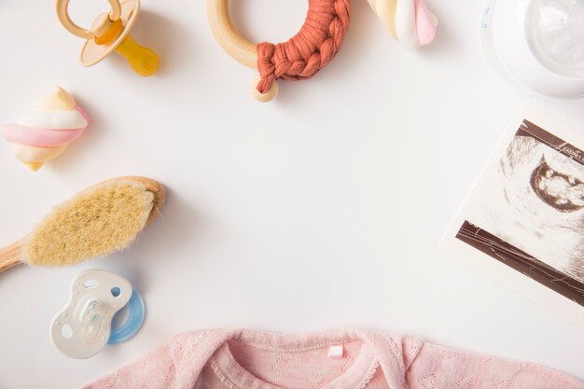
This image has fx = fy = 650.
Question: Can you tell if the white and blue pacifier seen at (95, 314) is more than 10 cm away from the camera? True or false?
Answer: true

Question: What's the distance to the pacifier handle ring seen at (131, 322) from the camera position?
Answer: 30.6 cm

Question: How far is the pacifier nipple seen at (93, 322) from the soft bristle seen at (90, 225)?
Answer: 4.6 cm

